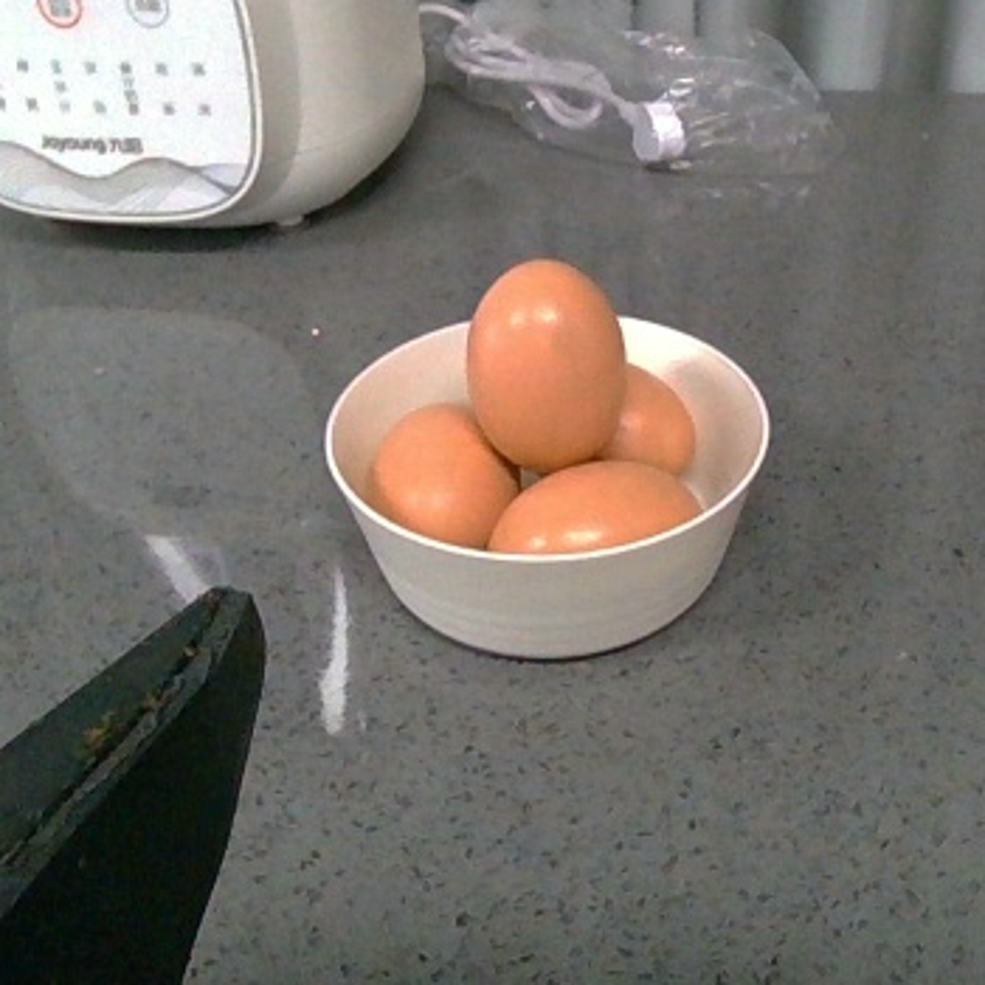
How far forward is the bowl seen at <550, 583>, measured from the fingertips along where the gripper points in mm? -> 126 millimetres.
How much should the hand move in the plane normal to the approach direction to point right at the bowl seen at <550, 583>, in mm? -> Left 21 millimetres / down 105 millimetres.
